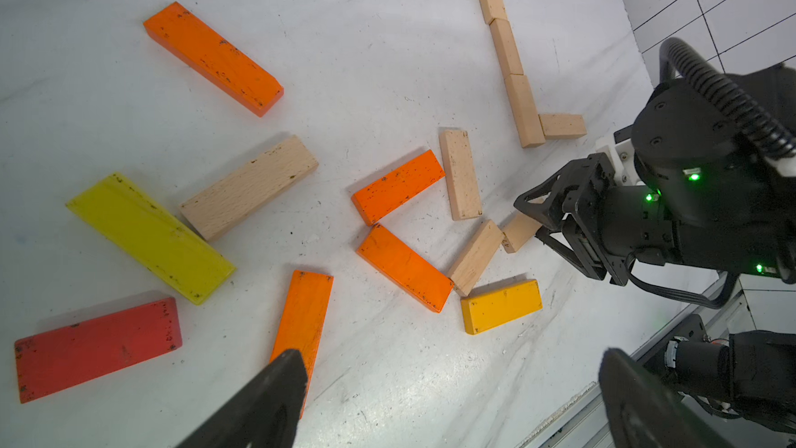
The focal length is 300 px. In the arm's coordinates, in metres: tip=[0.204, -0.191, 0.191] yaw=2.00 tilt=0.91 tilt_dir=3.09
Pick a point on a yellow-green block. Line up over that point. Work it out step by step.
Yellow-green block: pixel (114, 206)
Spot straight below the gripper: (328, 319)
Offset right in the image ≈ -0.133 m
Offset up in the image ≈ 0.067 m
Image right, in the arm's axes = (cos(yaw), sin(yaw)) = (cos(2.00), sin(2.00)) = (-0.416, 0.909)
Image up, in the arm's axes = (-sin(yaw), cos(yaw)) = (-0.909, -0.416)
Move = offset right · image right + offset up · image up = -0.133 · (-0.416, 0.909) + 0.067 · (-0.909, -0.416) = (-0.006, -0.149) m
Target = tip + move = (0.204, -0.191) + (-0.006, -0.149) = (0.198, -0.340) m
Distance to move = √((-0.006)² + (-0.149)²) = 0.149 m
Lined up before the move (within 0.02 m)? 0.149 ≥ 0.02, so no
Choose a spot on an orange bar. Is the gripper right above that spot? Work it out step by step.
Orange bar: pixel (389, 193)
Spot straight below the gripper: (328, 319)
Offset right in the image ≈ 0.039 m
Offset up in the image ≈ 0.098 m
Image right, in the arm's axes = (cos(yaw), sin(yaw)) = (cos(2.00), sin(2.00)) = (-0.416, 0.909)
Image up, in the arm's axes = (-sin(yaw), cos(yaw)) = (-0.909, -0.416)
Move = offset right · image right + offset up · image up = 0.039 · (-0.416, 0.909) + 0.098 · (-0.909, -0.416) = (-0.105, -0.005) m
Target = tip + move = (0.204, -0.191) + (-0.105, -0.005) = (0.099, -0.196) m
Distance to move = √((-0.105)² + (-0.005)²) = 0.105 m
Lined up (within 0.02 m)? 0.105 ≥ 0.02, so no
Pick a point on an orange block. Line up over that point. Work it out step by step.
Orange block: pixel (178, 31)
Spot straight below the gripper: (328, 319)
Offset right in the image ≈ -0.128 m
Offset up in the image ≈ 0.189 m
Image right, in the arm's axes = (cos(yaw), sin(yaw)) = (cos(2.00), sin(2.00)) = (-0.416, 0.909)
Image up, in the arm's axes = (-sin(yaw), cos(yaw)) = (-0.909, -0.416)
Move = offset right · image right + offset up · image up = -0.128 · (-0.416, 0.909) + 0.189 · (-0.909, -0.416) = (-0.119, -0.195) m
Target = tip + move = (0.204, -0.191) + (-0.119, -0.195) = (0.085, -0.386) m
Distance to move = √((-0.119)² + (-0.195)²) = 0.228 m
Lined up before the move (within 0.02 m)? 0.228 ≥ 0.02, so no
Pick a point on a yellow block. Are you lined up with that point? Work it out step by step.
Yellow block: pixel (495, 308)
Spot straight below the gripper: (328, 319)
Offset right in the image ≈ 0.152 m
Offset up in the image ≈ 0.005 m
Image right, in the arm's axes = (cos(yaw), sin(yaw)) = (cos(2.00), sin(2.00)) = (-0.416, 0.909)
Image up, in the arm's axes = (-sin(yaw), cos(yaw)) = (-0.909, -0.416)
Move = offset right · image right + offset up · image up = 0.152 · (-0.416, 0.909) + 0.005 · (-0.909, -0.416) = (-0.068, 0.136) m
Target = tip + move = (0.204, -0.191) + (-0.068, 0.136) = (0.136, -0.055) m
Distance to move = √((-0.068)² + 0.136²) = 0.152 m
Lined up (within 0.02 m)? 0.152 ≥ 0.02, so no
